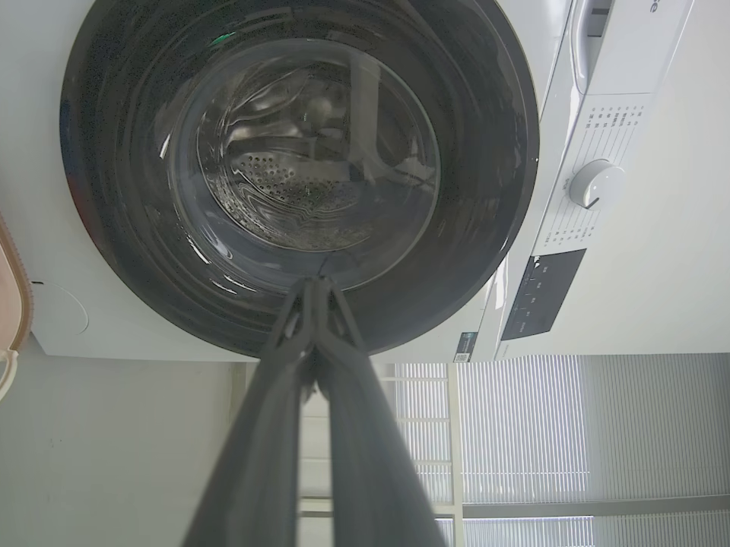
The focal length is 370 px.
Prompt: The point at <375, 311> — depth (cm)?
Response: The depth is 50.4 centimetres.

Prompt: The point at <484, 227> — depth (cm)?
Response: The depth is 42.9 centimetres.

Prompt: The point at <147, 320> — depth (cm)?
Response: The depth is 53.1 centimetres.

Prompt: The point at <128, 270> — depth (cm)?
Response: The depth is 42.2 centimetres.

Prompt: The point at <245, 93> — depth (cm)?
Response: The depth is 39.0 centimetres.

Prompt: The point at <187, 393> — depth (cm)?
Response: The depth is 123.6 centimetres.

